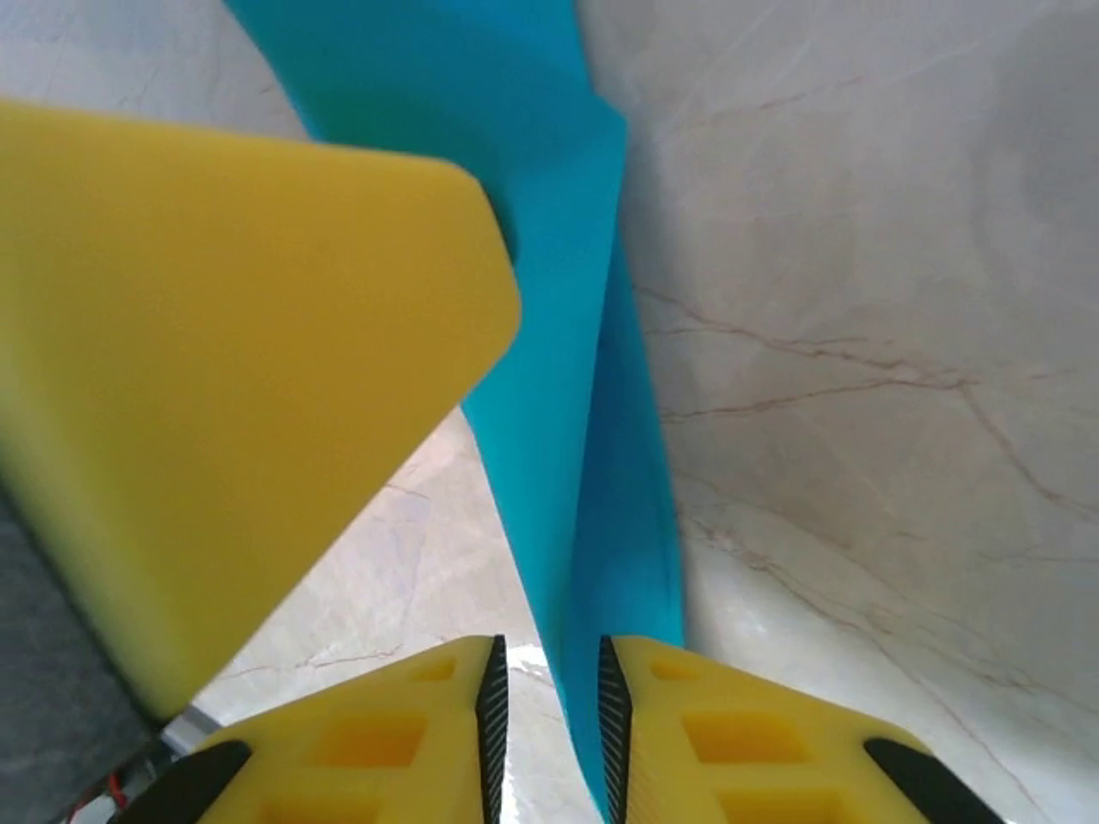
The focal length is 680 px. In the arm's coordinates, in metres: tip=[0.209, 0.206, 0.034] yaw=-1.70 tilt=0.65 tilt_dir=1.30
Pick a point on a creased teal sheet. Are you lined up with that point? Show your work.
Creased teal sheet: at (474, 84)
Spot straight below the gripper: (640, 584)
Gap right in the image: about -0.030 m
Gap up in the image: about 0.076 m
Image right, in the arm's axes = (cos(yaw), sin(yaw)) = (cos(-1.70), sin(-1.70)) = (-0.129, -0.992)
Image up, in the arm's axes = (-sin(yaw), cos(yaw)) = (0.992, -0.129)
Move = gap right * image right + gap up * image up = -0.030 * (-0.129, -0.992) + 0.076 * (0.992, -0.129) = (0.079, 0.020) m
Target = tip + move = (0.209, 0.206) + (0.079, 0.020) = (0.288, 0.226) m
Distance to move = sqrt(0.079^2 + 0.020^2) = 0.081 m
Lined up (within 0.02 m)? 0.081 >= 0.02, so no
